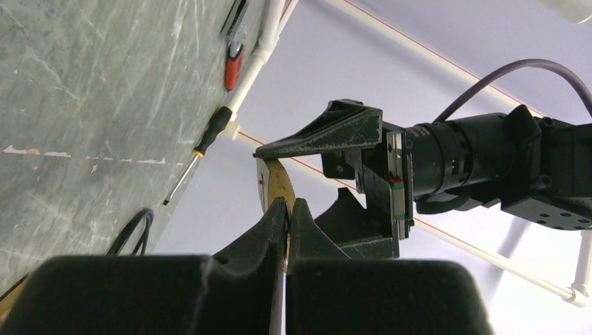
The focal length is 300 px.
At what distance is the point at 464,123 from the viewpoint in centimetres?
24.2

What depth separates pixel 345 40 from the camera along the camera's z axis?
739 mm

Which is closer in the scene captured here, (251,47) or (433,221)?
(251,47)

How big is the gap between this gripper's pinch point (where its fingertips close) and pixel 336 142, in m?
0.056

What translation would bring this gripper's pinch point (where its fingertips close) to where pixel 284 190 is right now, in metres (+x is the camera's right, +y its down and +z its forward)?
(-0.003, -0.006, 0.015)

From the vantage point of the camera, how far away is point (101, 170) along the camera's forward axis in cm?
22.5

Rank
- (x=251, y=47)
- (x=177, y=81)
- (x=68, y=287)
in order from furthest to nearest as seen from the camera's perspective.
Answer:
(x=251, y=47), (x=177, y=81), (x=68, y=287)

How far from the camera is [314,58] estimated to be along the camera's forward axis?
721 millimetres

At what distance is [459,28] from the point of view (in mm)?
664

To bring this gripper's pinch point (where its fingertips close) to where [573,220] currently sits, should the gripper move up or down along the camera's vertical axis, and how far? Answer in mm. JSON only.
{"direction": "down", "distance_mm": 23}

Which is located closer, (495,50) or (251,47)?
(251,47)

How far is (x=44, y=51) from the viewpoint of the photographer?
123 millimetres

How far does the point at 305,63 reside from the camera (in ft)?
2.347

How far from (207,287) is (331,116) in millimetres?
203

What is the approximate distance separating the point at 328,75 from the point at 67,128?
62.7cm

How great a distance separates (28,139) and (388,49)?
763 millimetres

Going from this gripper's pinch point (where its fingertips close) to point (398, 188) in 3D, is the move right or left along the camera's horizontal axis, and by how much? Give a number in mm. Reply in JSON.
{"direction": "right", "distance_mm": 71}

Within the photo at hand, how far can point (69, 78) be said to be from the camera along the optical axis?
145 mm

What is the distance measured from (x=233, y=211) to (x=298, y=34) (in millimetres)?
439

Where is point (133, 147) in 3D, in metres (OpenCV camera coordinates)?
(-0.146, -0.016, 0.262)

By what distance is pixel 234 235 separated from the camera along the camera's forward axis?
26.56 inches

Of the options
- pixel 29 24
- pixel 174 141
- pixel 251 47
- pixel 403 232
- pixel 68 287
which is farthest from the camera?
pixel 251 47

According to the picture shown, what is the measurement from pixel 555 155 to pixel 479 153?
2.45 inches

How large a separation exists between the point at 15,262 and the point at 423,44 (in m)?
0.838

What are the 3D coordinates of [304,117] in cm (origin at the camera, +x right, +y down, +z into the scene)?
(0.8, -11.3, 71.1)

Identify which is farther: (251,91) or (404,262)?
(251,91)

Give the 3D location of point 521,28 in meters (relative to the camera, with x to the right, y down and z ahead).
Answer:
(0.436, -0.271, 0.592)
